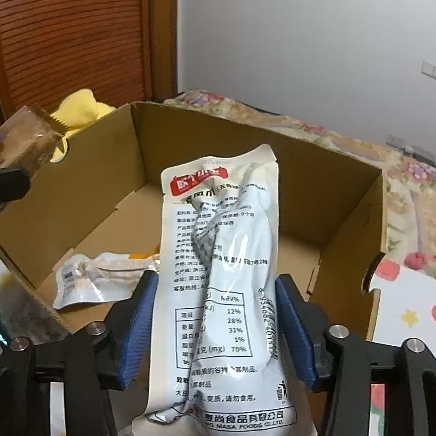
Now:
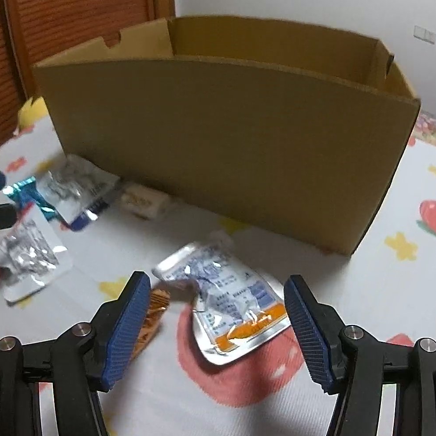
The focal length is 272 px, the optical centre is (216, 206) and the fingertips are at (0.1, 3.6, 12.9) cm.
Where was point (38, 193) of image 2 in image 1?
[2, 325]
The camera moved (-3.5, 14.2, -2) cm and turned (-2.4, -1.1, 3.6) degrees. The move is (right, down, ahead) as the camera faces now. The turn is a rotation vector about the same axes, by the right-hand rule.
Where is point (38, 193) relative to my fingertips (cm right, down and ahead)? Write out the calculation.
Match in image 1: (2, 325)
Lens distortion: too large to triangulate
Estimated depth ≈ 22.7 cm
Right of the camera ≈ -17.6 cm
Down from the camera ≈ -1.3 cm
From the fingertips = (right, down, depth) - fingertips = (-17.6, -1.3, 22.7) - (0.1, 3.6, 12.9) = (-17.7, -4.9, 9.8) cm
Would the fingertips close on that exact spot? no
